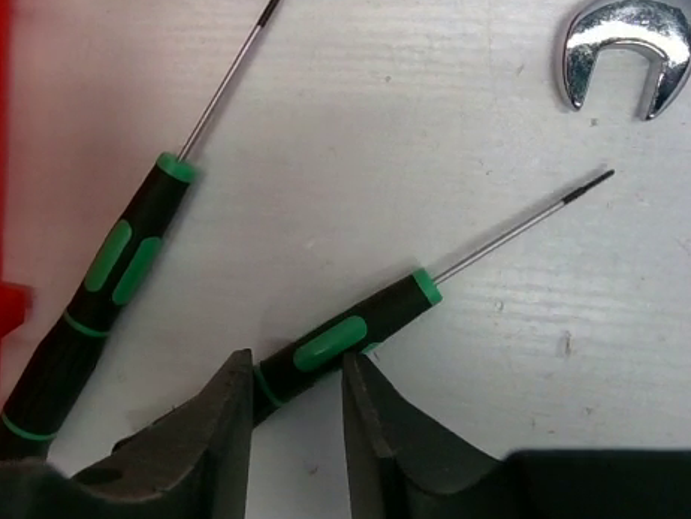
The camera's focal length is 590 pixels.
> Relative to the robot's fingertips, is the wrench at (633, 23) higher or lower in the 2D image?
Higher
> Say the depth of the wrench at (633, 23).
13.1 cm
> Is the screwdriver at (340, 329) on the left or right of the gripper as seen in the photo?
Right
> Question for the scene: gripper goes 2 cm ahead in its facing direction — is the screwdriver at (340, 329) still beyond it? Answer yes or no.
No
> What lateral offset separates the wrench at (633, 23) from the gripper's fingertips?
7.7 cm right
